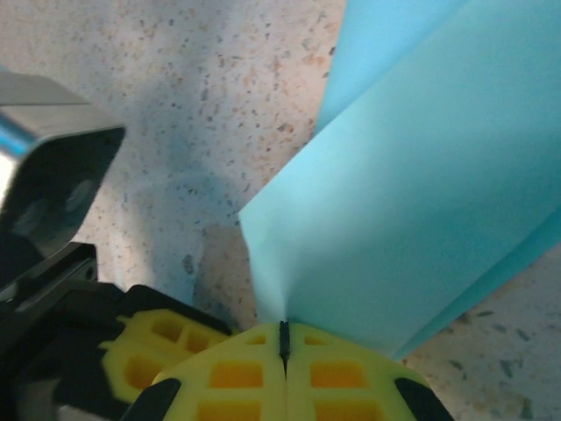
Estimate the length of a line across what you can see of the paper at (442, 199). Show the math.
Physical span ≈ 5.1 cm
Edges: (357, 99), (509, 277)
Apparent span = √((509 - 357)² + (277 - 99)²) = 234 px
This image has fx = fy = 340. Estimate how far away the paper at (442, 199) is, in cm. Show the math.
Depth = focal length · physical span / apparent span = 340 · 5.1 / 234 = 7.4 cm
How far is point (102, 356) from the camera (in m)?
0.092
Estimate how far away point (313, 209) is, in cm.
8.7
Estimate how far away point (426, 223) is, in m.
0.075
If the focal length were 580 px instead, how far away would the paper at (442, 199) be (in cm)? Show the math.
Depth = focal length · physical span / apparent span = 580 · 5.1 / 234 = 12.6 cm
